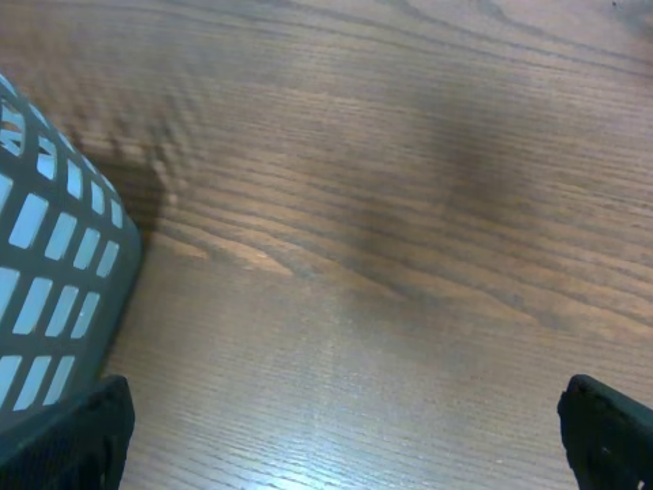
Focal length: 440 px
Prompt: Determine the distance from the spot at (x=86, y=448) to the spot at (x=641, y=334).
1: 30 cm
2: 18 cm
Response: 1

Prompt: The spot at (x=270, y=196) closer than 14 cm to the lens?
1: No
2: Yes
Response: 1

Prompt: the depth at the spot at (x=487, y=66)?
1: 70 cm
2: 16 cm
3: 8 cm
4: 33 cm
Response: 4

Prompt: Estimate depth: the spot at (x=327, y=46).
1: 54 cm
2: 124 cm
3: 36 cm
4: 82 cm
Response: 3

Prompt: Which is the far one, the spot at (x=641, y=334) or the spot at (x=75, y=434)?
1: the spot at (x=641, y=334)
2: the spot at (x=75, y=434)
Response: 1

Prompt: Does the camera see the spot at (x=86, y=448) from a shorter distance than the spot at (x=83, y=268)?
1: No
2: Yes
Response: 2

Prompt: Distance between the spot at (x=327, y=46) and the spot at (x=75, y=434) please
1: 50 cm
2: 74 cm
3: 34 cm
Response: 3

